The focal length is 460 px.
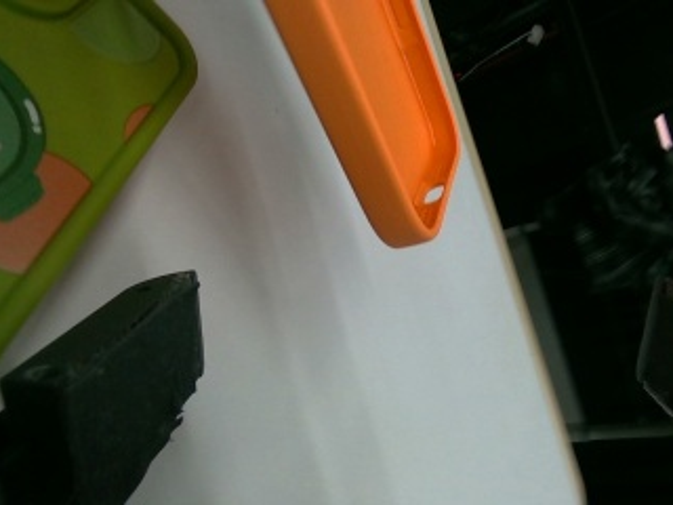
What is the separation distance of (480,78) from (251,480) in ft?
5.049

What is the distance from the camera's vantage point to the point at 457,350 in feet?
0.940

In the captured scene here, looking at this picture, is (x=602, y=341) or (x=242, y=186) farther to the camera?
(x=602, y=341)

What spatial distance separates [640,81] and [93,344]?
1.533 m

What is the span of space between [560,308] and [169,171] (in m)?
1.629

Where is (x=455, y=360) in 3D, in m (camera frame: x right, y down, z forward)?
(0.074, 0.067, 0.280)

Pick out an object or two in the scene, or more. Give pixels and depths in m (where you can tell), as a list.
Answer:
- orange case (375, 104)
- green case (24, 158): 0.110 m

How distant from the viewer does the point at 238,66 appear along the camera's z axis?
0.194 meters

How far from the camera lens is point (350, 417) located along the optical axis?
0.192 meters

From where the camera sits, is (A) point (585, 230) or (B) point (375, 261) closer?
(B) point (375, 261)

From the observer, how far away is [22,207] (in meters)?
0.108

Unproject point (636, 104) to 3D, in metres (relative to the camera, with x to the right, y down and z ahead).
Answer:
(0.847, -0.420, 1.219)

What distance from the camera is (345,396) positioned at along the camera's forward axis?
193 mm

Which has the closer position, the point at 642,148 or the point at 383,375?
the point at 383,375

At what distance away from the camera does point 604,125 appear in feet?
3.274

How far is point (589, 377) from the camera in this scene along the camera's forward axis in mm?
1538

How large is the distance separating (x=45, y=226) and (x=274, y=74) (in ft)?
0.431

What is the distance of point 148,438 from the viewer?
7.2 centimetres
